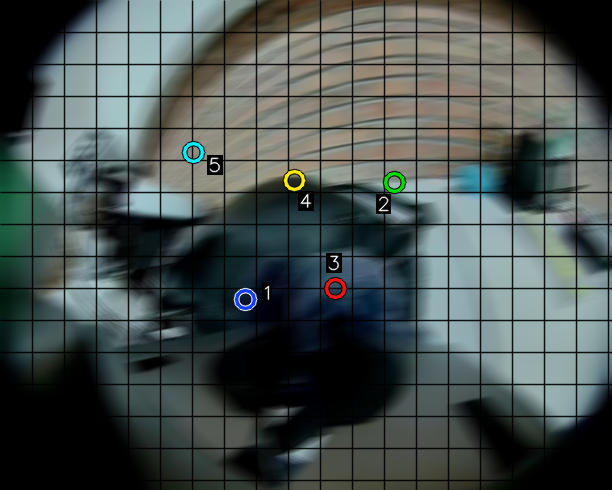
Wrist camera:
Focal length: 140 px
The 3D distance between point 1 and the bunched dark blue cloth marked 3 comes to 0.063 m.
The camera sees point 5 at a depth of 0.572 m.
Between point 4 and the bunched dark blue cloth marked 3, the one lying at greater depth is point 4.
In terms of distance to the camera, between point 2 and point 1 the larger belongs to point 2.
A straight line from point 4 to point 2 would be 0.365 m long.
